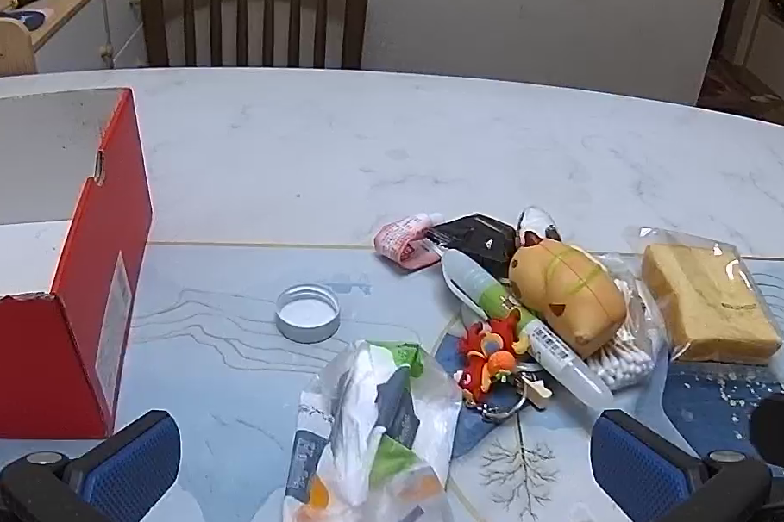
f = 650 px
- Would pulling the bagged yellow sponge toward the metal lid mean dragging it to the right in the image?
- no
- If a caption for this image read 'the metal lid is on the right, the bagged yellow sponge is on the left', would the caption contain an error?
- yes
